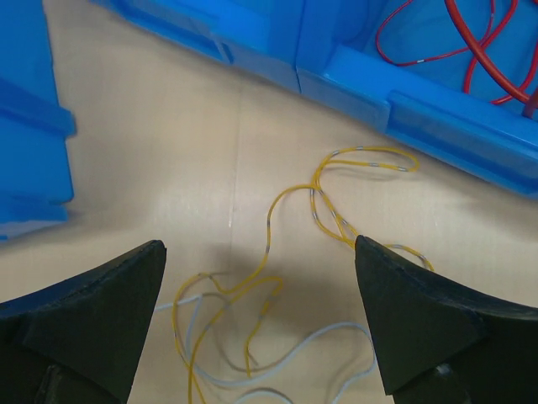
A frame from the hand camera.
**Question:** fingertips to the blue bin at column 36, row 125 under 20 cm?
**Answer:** Yes.

